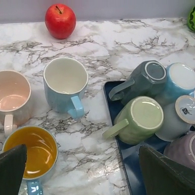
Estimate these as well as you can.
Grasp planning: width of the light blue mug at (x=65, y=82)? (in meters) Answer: 0.073 meters
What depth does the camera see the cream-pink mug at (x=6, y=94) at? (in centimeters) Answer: 43.7 centimeters
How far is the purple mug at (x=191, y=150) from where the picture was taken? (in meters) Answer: 0.398 meters
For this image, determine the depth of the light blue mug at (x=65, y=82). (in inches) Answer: 15.4 inches
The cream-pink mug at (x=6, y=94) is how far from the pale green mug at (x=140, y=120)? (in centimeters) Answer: 29.2 centimeters
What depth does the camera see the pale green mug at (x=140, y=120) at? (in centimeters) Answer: 39.1 centimeters
